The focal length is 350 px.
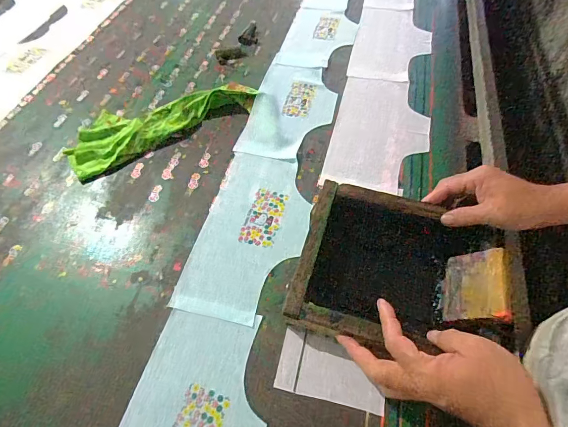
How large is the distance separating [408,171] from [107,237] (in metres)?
0.49

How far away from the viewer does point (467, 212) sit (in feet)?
1.49

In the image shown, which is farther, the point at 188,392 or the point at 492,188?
the point at 492,188

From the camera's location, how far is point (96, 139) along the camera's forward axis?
63.8 centimetres

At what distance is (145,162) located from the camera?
1.987 ft

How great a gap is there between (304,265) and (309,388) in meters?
0.14

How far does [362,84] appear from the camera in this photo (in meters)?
0.72

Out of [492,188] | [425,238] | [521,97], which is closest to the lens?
[492,188]

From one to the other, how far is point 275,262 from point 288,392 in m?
0.17

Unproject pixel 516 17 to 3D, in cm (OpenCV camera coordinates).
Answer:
(110.6, -93.1, 168.0)

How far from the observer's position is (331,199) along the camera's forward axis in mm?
501

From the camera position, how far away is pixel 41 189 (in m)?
0.57

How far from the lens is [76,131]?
2.141 feet

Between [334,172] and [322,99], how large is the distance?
18.2cm

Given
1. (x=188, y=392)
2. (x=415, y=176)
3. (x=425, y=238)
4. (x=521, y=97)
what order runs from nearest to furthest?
1. (x=188, y=392)
2. (x=425, y=238)
3. (x=415, y=176)
4. (x=521, y=97)

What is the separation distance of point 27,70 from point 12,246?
1.553 ft

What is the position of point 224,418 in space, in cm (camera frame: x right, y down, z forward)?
(-6.5, 22.3, 38.5)

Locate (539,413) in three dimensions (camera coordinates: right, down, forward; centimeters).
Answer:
(21.3, 16.7, 29.5)

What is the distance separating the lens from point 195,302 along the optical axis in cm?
45.9

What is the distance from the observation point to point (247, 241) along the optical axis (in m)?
0.51

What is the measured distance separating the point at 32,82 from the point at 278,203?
2.028 ft

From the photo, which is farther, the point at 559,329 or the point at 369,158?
the point at 369,158
